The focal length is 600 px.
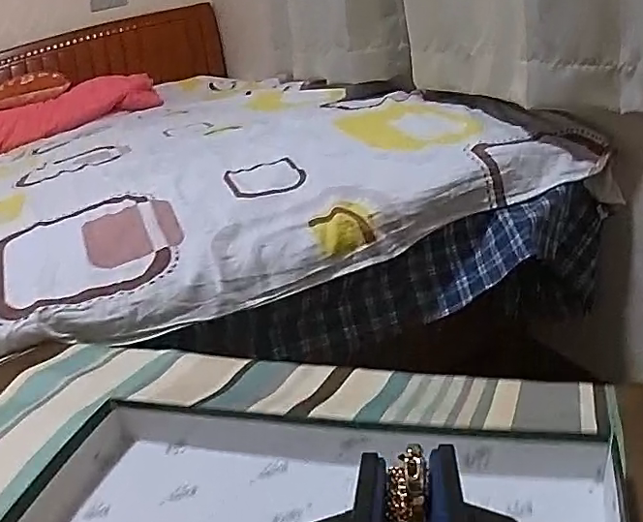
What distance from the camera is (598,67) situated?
77.7 cm

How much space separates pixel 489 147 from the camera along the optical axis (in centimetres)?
86.9

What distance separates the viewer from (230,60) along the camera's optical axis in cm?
265.1

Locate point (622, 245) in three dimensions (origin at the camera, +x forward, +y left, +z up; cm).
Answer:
(91.9, -50.8, 3.5)

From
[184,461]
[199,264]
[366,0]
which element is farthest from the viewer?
[366,0]

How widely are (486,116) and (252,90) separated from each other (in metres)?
1.07

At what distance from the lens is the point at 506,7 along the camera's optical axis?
85.4 centimetres

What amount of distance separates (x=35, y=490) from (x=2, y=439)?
133mm

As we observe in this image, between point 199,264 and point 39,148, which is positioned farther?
point 39,148

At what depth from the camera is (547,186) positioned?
2.749ft

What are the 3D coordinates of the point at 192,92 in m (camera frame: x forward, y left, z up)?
(2.335, 0.540, 0.693)

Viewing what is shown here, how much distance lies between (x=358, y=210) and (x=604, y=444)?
52.8 centimetres

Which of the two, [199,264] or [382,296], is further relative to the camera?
[382,296]

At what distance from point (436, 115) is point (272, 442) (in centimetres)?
81.1

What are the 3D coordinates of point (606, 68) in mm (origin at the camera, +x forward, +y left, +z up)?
(774, -410, 297)

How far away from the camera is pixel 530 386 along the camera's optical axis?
42.3 cm

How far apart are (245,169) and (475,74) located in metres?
0.45

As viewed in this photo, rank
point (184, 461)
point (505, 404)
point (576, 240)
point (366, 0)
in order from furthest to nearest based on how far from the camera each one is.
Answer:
point (366, 0), point (576, 240), point (505, 404), point (184, 461)

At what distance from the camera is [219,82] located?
92.76 inches

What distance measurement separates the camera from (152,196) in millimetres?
842

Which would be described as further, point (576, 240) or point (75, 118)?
point (75, 118)

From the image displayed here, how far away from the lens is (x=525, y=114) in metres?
1.02

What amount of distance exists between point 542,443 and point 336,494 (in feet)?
0.40
